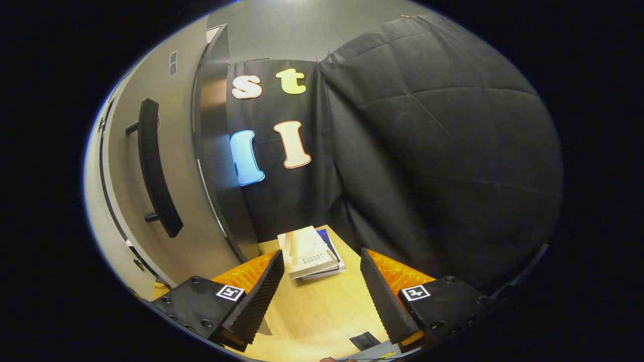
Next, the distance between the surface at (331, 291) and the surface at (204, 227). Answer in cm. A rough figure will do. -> 46 centimetres.
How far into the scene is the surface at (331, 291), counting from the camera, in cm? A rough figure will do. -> 44 centimetres.
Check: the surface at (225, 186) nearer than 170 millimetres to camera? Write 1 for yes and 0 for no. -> 0
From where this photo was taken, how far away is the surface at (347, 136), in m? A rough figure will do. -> 0.87 metres.
